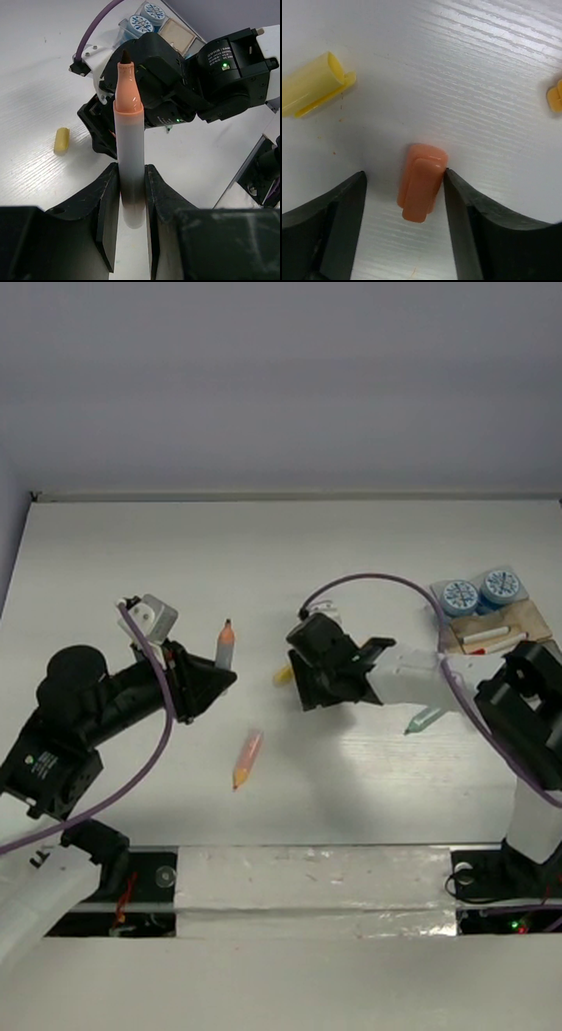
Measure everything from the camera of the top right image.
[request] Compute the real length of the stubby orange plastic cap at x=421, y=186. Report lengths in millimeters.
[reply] 50 millimeters
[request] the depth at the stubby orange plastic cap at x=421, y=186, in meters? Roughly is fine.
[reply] 0.14 meters
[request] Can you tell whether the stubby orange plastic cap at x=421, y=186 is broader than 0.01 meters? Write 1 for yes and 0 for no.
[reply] 1
